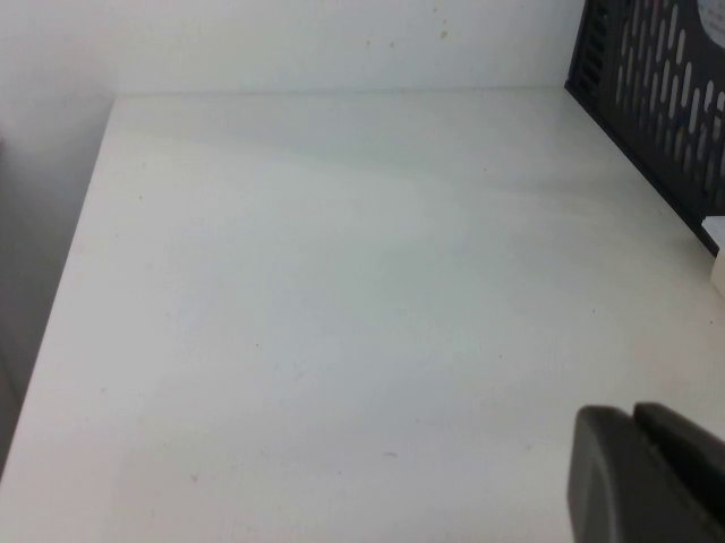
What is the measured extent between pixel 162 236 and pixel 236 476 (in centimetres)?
22.6

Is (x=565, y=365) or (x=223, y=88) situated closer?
(x=565, y=365)

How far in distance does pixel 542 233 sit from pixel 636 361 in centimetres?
14.0

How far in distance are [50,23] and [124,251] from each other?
1.097 feet

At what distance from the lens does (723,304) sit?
454mm

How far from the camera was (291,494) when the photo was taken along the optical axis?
0.322 metres

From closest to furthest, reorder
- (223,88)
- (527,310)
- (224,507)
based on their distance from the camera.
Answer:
(224,507)
(527,310)
(223,88)

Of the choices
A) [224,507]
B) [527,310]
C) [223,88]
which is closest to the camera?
[224,507]

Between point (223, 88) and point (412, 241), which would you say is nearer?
point (412, 241)

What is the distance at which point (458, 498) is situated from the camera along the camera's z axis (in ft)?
1.062

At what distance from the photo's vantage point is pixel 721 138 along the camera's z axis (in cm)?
52.2

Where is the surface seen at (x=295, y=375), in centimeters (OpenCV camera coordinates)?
(-3.6, 5.4, 38.6)

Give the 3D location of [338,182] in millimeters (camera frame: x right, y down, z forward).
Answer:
(-17, -82, 570)

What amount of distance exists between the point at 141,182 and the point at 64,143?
24.6 cm

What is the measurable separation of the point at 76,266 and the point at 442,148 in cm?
33.0

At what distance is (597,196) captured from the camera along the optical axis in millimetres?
562

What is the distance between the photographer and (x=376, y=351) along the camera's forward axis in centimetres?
40.5

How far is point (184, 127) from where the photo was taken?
64.8 centimetres

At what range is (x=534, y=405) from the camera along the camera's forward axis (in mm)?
374

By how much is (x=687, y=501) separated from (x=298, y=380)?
0.312 metres

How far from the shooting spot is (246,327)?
1.371ft

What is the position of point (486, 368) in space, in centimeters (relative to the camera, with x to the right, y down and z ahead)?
(7.4, 5.1, 39.6)
